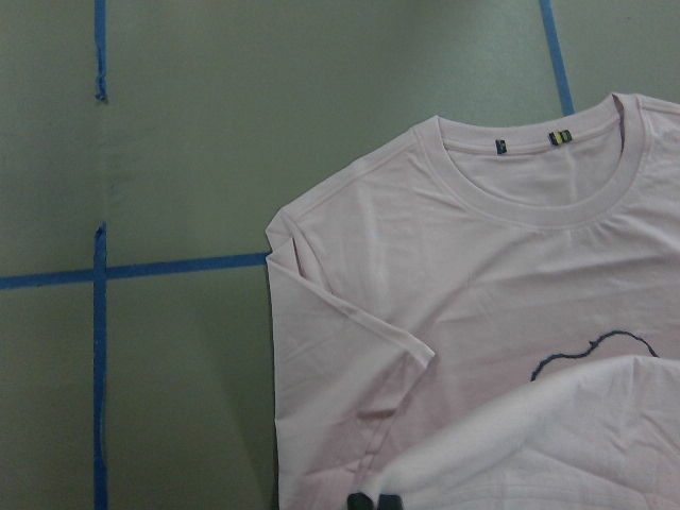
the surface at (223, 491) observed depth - 36.2cm.
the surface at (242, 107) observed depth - 42.1cm.
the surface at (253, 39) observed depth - 43.3cm.
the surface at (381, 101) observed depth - 42.4cm.
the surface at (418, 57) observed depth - 43.2cm.
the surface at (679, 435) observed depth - 35.7cm.
